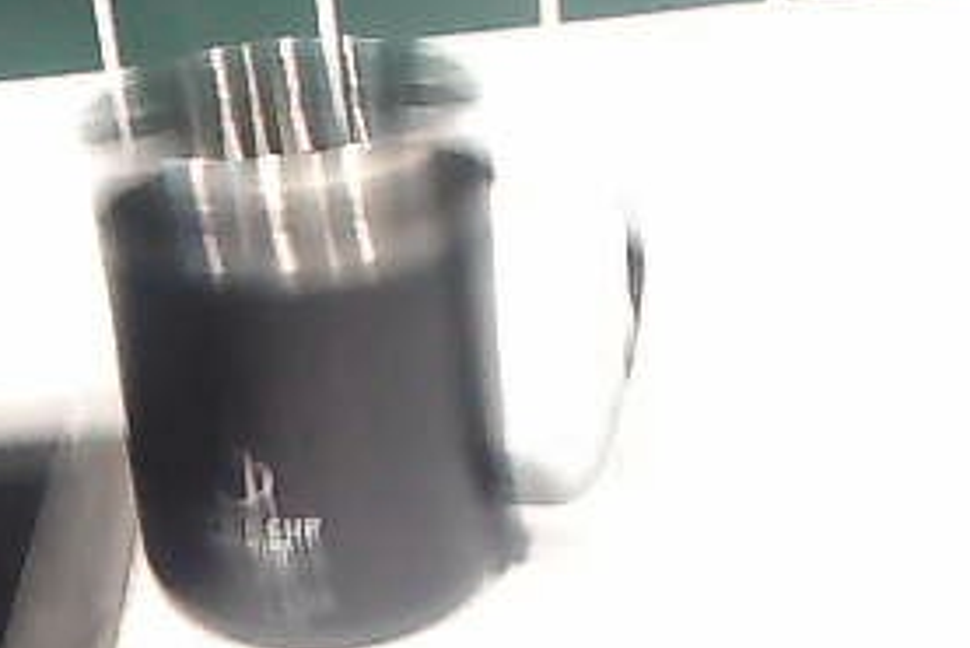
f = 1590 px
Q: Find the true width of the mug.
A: 7.6 cm
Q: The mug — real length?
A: 13.2 cm
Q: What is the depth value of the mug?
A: 28.8 cm
